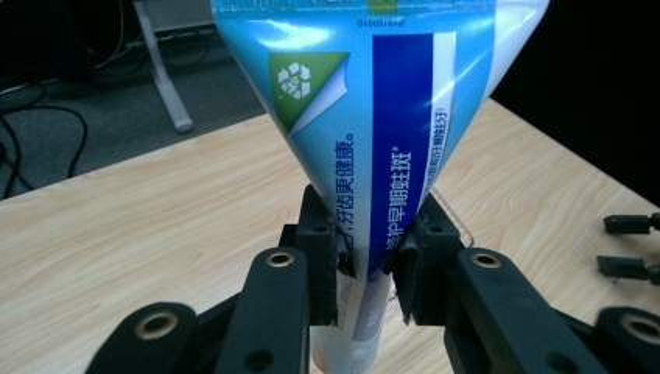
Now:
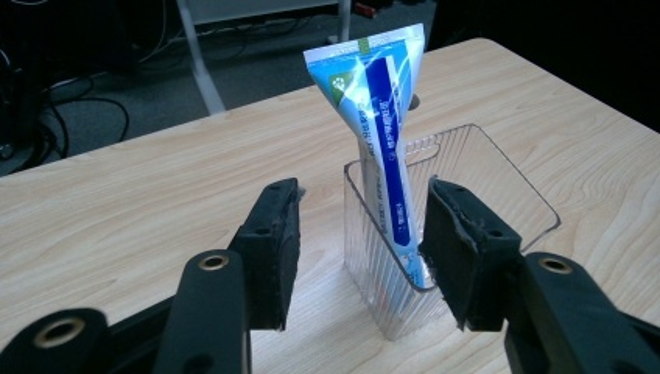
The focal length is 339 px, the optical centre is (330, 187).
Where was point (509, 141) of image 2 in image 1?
[450, 160]
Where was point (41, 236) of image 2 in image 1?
[21, 267]
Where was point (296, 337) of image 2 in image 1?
hidden
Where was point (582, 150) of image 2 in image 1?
[510, 167]
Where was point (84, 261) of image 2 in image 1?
[67, 288]
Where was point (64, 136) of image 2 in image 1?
[15, 147]
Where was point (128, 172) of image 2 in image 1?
[103, 200]
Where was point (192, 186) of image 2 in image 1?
[166, 212]
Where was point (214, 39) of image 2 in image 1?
[174, 44]
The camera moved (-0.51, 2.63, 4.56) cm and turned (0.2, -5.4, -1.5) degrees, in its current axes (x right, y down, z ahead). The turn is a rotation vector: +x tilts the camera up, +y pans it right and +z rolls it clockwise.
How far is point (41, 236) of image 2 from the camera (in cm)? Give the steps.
Same point in image 1: (21, 267)
Lens distortion: small
With the camera's turn undone = (21, 267) rotated by (-0.2, 5.4, 1.5) degrees = (73, 255)
Parallax in x = 73 - 41 = 32 px
Pixels from centre = 73 - 330 = -257 px
Depth = (focal length * move right - pixels from centre * move ahead) / parallax = (339 * (-0.51) - (-257) * 4.56) / 32 = (-172.89 - (-1171.92)) / 32 = 999.03 / 32 = 31.2 cm
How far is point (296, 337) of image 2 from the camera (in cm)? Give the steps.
Same point in image 1: hidden, so can't triangulate
Depth ≈ 25.7 cm
